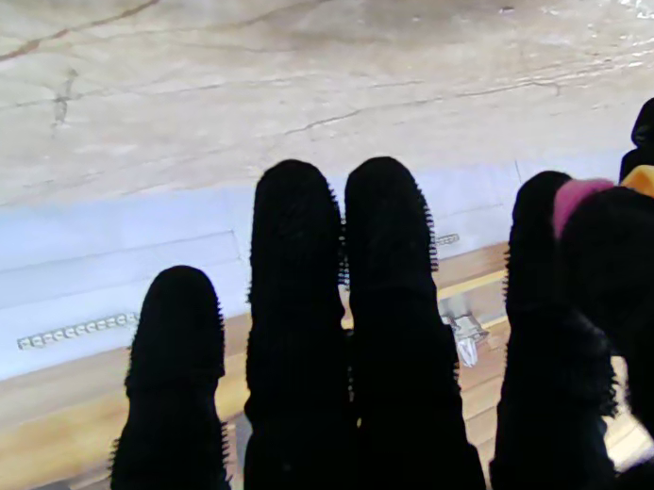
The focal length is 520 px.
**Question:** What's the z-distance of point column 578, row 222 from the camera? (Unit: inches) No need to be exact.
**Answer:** 3 inches

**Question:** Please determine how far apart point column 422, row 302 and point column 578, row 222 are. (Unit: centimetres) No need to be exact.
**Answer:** 3 centimetres

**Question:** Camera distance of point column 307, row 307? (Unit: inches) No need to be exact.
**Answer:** 4 inches

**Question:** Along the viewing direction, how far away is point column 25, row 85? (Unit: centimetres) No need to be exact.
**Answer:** 22 centimetres

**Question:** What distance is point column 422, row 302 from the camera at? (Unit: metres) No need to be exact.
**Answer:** 0.10 metres

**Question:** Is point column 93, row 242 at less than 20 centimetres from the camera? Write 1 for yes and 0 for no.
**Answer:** 0

